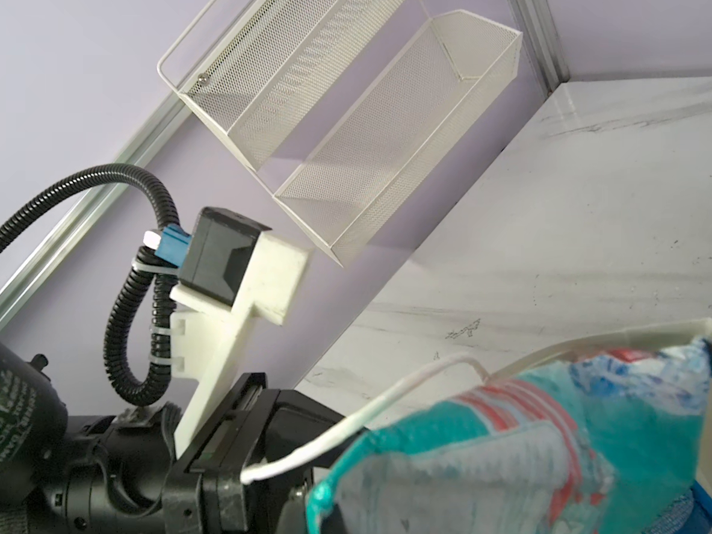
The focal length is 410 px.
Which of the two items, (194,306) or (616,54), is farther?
(616,54)

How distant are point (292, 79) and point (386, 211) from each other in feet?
0.616

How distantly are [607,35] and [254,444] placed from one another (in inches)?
29.41

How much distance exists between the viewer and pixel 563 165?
61.3 centimetres

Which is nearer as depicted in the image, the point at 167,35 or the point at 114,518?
the point at 114,518

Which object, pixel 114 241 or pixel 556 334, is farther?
pixel 114 241

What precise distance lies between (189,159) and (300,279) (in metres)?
0.436

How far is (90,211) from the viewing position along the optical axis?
1.539ft

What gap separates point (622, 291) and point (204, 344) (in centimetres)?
45.3

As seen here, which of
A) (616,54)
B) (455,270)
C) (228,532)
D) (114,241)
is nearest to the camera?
(228,532)

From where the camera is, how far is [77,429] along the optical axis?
0.546 ft

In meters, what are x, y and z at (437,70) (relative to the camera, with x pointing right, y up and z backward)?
(0.113, 0.263, -0.616)

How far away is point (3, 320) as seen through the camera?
451 millimetres

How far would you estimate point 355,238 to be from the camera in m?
0.505

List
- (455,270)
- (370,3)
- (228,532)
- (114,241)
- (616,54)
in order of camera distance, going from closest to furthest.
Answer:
(228,532) < (370,3) < (114,241) < (455,270) < (616,54)

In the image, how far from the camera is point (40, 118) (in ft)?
1.406

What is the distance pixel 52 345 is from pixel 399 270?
0.523 m

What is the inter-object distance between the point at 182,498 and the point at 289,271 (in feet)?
0.266

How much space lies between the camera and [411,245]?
72.1 centimetres

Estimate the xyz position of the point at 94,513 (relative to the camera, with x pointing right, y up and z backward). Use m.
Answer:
(-0.107, -0.095, -0.149)

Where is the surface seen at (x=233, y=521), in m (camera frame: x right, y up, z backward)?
(-0.042, -0.081, -0.130)

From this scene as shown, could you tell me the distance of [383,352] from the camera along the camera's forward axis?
597 millimetres

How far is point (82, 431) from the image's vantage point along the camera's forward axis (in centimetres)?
16.6
